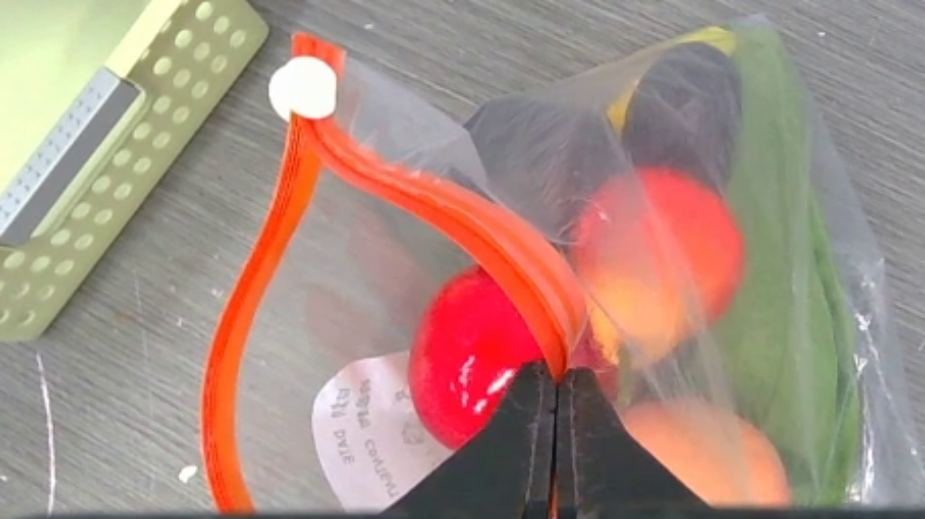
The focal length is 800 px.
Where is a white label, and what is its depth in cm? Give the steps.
Location: (377, 450)
Opposite edges: (317, 457), (414, 415)
Size in pixels = sqrt((414 - 317)^2 + (457 - 415)^2) = 106 px
Physical size ≈ 3.7 cm
Distance from the camera = focal length * physical size / size in pixels = 800 * 3.7 / 106 = 27.9 cm
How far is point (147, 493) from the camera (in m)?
0.374
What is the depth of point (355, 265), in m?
0.377
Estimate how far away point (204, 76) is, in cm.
36.4
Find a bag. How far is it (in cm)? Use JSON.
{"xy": [367, 377], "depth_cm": 28.7}
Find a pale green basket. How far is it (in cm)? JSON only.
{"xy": [104, 7], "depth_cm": 40.1}
